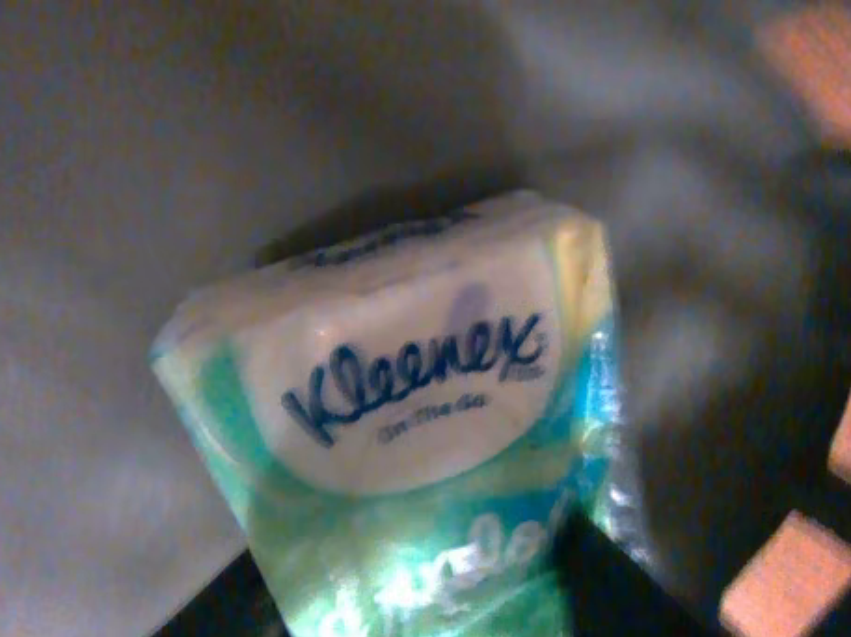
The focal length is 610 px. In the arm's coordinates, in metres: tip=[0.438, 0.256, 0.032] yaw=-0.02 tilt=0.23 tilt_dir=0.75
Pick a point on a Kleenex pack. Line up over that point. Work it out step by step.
Kleenex pack: pixel (356, 421)
Spot straight below the gripper: (429, 551)
Gap right in the picture ≈ -0.011 m
Gap up in the picture ≈ 0.031 m
Picture right, in the arm's axes = (cos(yaw), sin(yaw)) = (cos(-0.02), sin(-0.02)) = (1.000, -0.020)
Picture up, in the arm's axes = (-sin(yaw), cos(yaw)) = (0.020, 1.000)
Move = gap right * picture right + gap up * picture up = -0.011 * (1.000, -0.020) + 0.031 * (0.020, 1.000) = (-0.010, 0.031) m
Goal = tip + move = (0.438, 0.256) + (-0.010, 0.031) = (0.428, 0.287) m
Length of the move = sqrt((-0.010)^2 + 0.031^2) = 0.033 m
Lined up to begin with (within 0.02 m)? 0.033 >= 0.02, so no
